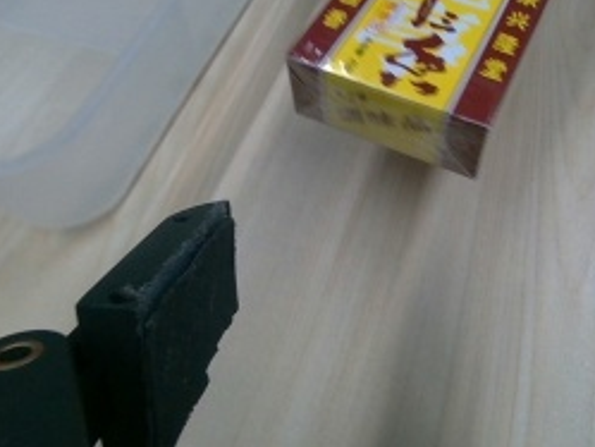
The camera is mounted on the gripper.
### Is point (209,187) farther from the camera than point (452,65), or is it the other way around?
point (209,187)

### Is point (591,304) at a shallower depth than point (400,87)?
No.

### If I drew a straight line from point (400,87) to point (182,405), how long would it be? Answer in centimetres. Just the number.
9.3

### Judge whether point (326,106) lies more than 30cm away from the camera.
No.

